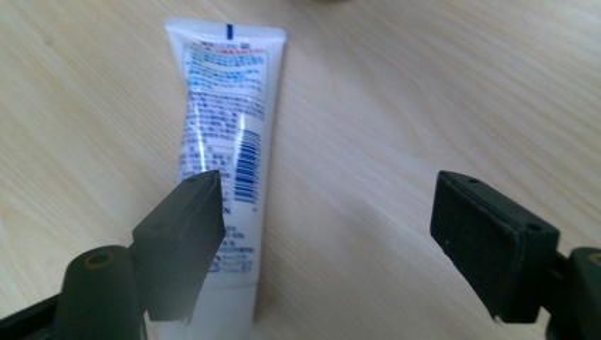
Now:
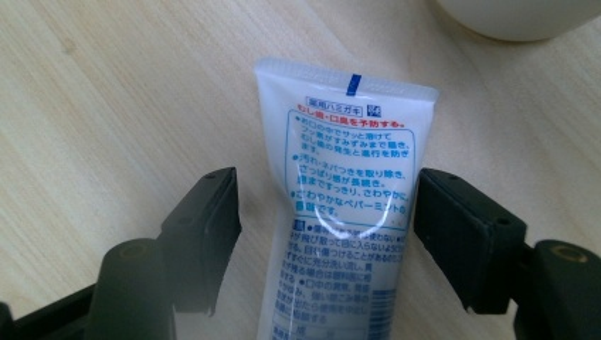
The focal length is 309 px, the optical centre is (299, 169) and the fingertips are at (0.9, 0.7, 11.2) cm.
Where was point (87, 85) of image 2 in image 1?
[61, 63]
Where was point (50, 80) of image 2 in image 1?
[36, 63]
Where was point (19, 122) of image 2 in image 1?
[13, 93]
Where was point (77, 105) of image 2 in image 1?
[55, 76]
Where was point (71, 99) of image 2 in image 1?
[50, 72]
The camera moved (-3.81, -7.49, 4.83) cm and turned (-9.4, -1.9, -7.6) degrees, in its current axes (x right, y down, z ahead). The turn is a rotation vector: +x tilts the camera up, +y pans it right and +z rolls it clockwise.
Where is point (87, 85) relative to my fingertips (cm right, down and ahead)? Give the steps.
Match in image 1: (61, 63)
Lens distortion: small
With the camera's turn undone = (61, 63) rotated by (9.4, 1.9, 7.6) degrees = (79, -27)
Disparity in y = -27 − 85 = -112 px
Pixels from centre = -27 − 169 = -196 px
Depth = (focal length × move down − pixels from centre × move ahead) / disparity = (309 × (-7.49) − (-196) × 4.83) / (-112) = (-2314.41 − (-946.68)) / (-112) = -1367.73 / (-112) = 12.2 cm
Right of the camera = (x − centre x) × depth / focal length = (87 − 299) × 12.2 / 309 = -8.4 cm
Down from the camera = (y − centre y) × depth / focal length = (85 − 169) × 12.2 / 309 = -3.3 cm
Offset = (right, down, depth) − fingertips = (-8.4, -3.3, 12.2) − (0.9, 0.7, 11.2) = (-9.3, -4.0, 1.0) cm
Between the fingers? no
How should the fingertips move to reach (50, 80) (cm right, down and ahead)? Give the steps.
Match in image 1: (36, 63)
Lens distortion: small
With the camera's turn undone = (36, 63) rotated by (9.4, 1.9, 7.6) degrees = (53, -30)
Disparity in y = -30 − 80 = -110 px
Pixels from centre = -30 − 169 = -199 px
Depth = (focal length × move down − pixels from centre × move ahead) / disparity = (309 × (-7.49) − (-199) × 4.83) / (-110) = (-2314.41 − (-961.17)) / (-110) = -1353.24 / (-110) = 12.3 cm
Right of the camera = (x − centre x) × depth / focal length = (50 − 299) × 12.3 / 309 = -9.9 cm
Down from the camera = (y − centre y) × depth / focal length = (80 − 169) × 12.3 / 309 = -3.5 cm
Offset = (right, down, depth) − fingertips = (-9.9, -3.5, 12.3) − (0.9, 0.7, 11.2) = (-10.8, -4.2, 1.1) cm
Between the fingers? no
